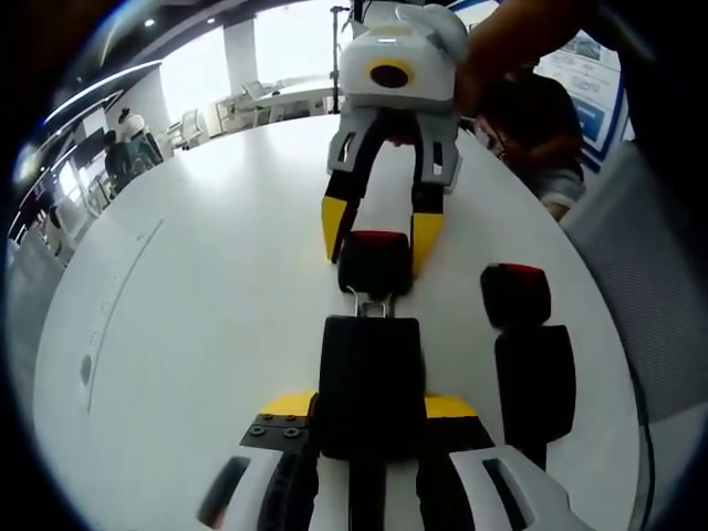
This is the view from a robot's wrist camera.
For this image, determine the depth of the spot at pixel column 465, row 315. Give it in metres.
0.159 m
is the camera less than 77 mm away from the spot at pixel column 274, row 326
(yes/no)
no
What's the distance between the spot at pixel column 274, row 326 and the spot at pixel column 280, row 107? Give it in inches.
85.6 in
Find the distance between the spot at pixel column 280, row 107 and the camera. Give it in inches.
60.0 in
